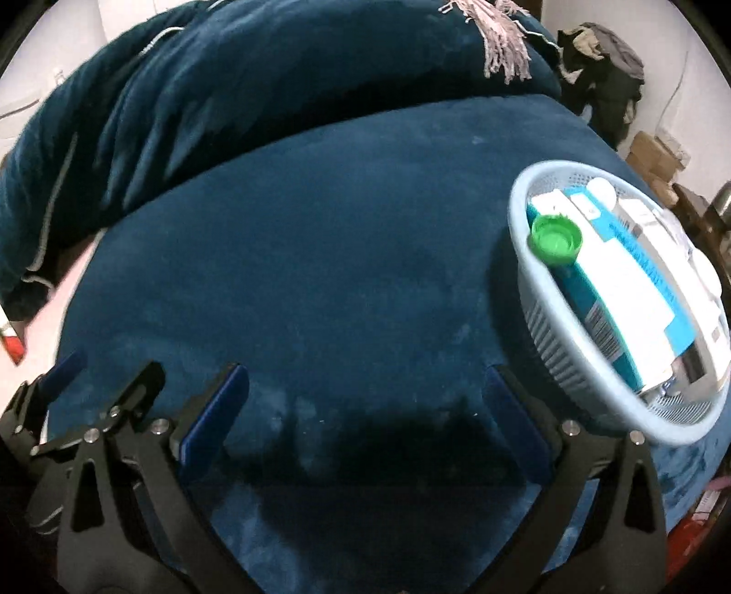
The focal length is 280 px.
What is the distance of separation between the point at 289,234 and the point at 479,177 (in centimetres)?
23.3

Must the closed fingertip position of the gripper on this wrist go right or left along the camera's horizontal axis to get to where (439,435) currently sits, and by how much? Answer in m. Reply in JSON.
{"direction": "right", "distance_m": 0.049}

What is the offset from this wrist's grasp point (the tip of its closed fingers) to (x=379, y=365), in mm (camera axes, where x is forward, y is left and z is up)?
(60, -12, -13)

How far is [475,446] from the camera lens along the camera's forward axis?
0.490ft

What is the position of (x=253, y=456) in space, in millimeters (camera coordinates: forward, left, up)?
(159, 73, -112)

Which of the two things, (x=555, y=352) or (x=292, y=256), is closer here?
(x=555, y=352)

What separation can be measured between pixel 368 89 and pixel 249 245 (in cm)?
32.1

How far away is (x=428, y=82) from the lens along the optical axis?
384 mm

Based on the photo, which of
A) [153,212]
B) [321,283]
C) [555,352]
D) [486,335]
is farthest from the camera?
[153,212]

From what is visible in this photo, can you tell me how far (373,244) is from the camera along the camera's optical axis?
25.4cm

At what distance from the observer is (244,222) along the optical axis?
295 mm

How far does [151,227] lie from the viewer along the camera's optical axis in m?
0.327

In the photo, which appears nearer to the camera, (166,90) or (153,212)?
(166,90)

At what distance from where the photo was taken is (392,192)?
0.967 feet

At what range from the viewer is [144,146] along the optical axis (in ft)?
0.947

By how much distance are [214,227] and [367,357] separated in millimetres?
241

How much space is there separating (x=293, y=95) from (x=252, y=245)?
0.830 ft

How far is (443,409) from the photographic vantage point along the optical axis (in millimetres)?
167

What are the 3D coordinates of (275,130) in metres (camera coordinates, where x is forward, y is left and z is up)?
(0.374, 0.134, 0.256)

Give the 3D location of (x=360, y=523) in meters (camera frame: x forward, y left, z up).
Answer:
(0.128, 0.000, -0.140)

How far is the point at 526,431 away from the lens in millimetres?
71

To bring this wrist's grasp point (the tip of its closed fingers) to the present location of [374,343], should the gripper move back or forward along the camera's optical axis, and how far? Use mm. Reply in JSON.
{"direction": "forward", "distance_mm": 71}

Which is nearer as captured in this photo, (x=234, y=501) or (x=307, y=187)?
(x=234, y=501)

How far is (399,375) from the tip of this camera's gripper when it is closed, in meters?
0.063

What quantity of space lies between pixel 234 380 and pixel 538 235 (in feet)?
0.517

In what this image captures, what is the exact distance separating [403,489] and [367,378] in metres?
0.080

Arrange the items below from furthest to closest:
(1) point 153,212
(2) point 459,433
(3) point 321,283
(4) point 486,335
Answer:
(1) point 153,212
(3) point 321,283
(4) point 486,335
(2) point 459,433
